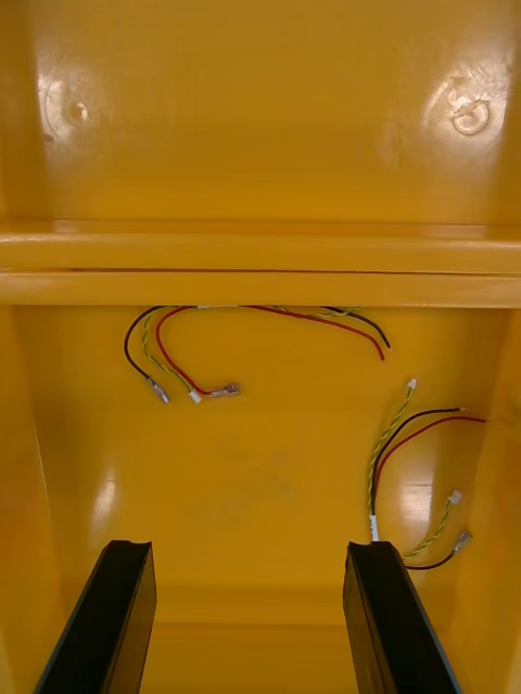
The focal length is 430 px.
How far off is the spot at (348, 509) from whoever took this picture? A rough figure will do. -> 30 cm
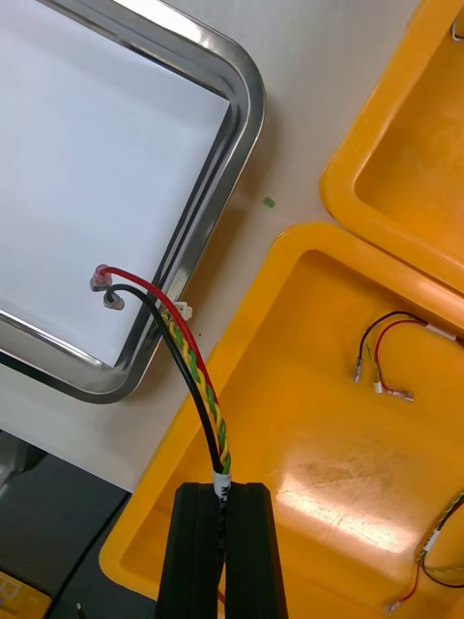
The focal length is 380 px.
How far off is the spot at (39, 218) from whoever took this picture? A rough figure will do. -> 28 cm
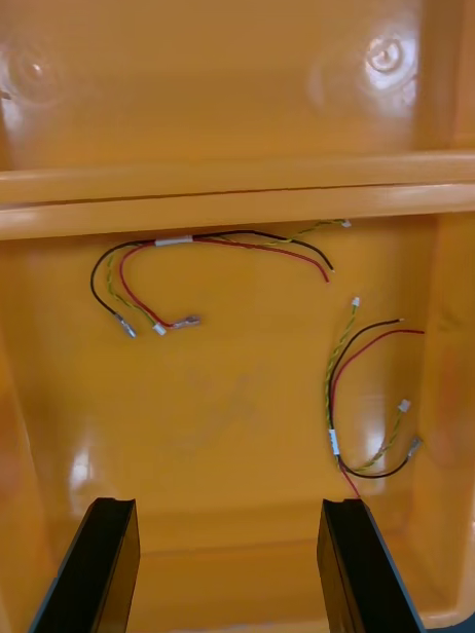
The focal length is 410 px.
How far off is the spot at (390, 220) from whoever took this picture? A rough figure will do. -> 27 cm
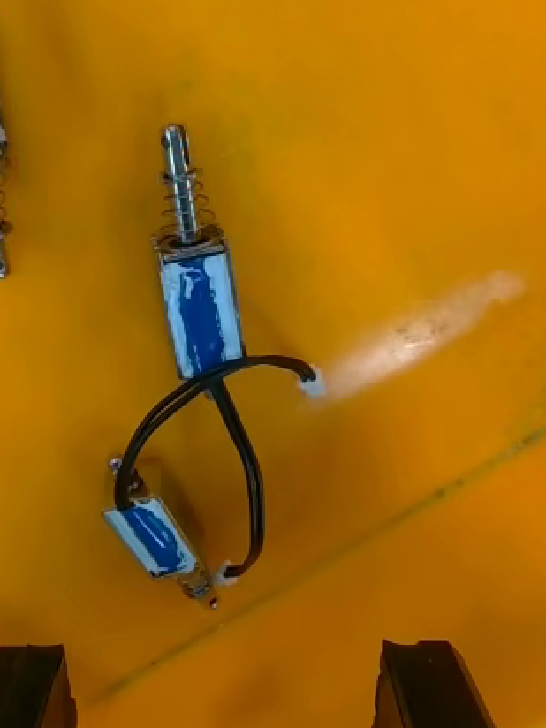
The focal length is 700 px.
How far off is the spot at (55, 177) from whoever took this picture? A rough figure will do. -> 14 cm
